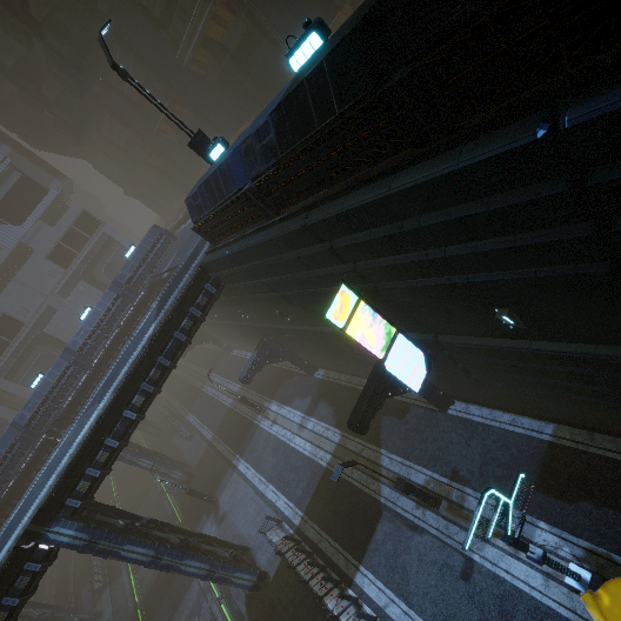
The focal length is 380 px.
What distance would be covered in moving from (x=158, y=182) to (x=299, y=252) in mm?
47486

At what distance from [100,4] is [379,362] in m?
33.4

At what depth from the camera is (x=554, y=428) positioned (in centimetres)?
1356

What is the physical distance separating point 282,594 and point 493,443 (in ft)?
43.2

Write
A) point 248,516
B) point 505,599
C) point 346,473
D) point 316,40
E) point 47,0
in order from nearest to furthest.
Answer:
1. point 316,40
2. point 505,599
3. point 346,473
4. point 248,516
5. point 47,0

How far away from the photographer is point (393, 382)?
1532 centimetres

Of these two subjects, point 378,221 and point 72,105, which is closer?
point 378,221

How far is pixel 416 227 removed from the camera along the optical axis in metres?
7.66

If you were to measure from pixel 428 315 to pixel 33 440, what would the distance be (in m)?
28.9

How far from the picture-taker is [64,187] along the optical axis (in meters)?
52.1

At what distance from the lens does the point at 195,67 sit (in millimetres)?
28221

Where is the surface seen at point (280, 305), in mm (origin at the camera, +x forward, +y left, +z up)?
(18424, 1438, 192)

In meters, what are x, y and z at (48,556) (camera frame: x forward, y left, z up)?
(15.26, 10.86, -10.28)

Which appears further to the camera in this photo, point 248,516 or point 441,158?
point 248,516

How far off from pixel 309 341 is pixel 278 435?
369 inches

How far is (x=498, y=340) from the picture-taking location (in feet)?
34.8

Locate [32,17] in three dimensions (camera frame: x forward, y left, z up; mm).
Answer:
(29762, 20297, 21306)

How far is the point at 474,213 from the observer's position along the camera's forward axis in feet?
21.5

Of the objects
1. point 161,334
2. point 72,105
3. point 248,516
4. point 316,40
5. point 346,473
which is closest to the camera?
point 316,40

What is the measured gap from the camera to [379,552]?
15814 mm

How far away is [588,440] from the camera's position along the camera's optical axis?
12.5m

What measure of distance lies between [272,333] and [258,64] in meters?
17.8
